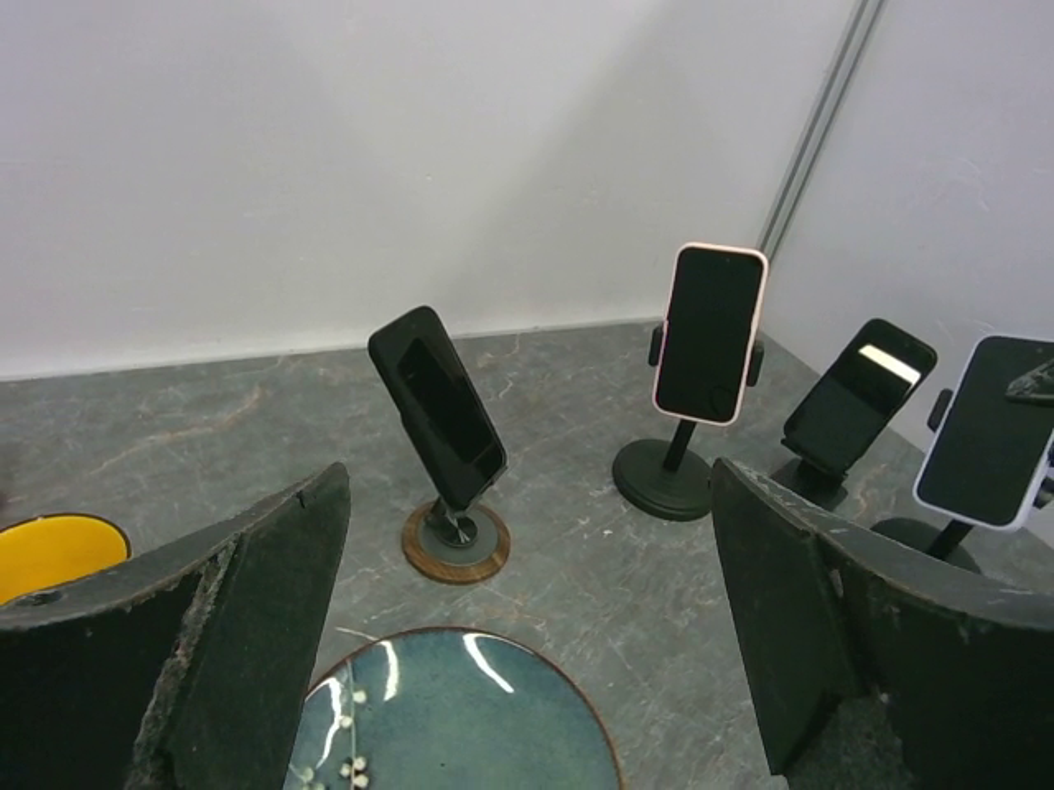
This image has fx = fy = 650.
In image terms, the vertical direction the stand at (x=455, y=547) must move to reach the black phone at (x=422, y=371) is up.
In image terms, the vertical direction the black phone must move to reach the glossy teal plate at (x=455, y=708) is down.
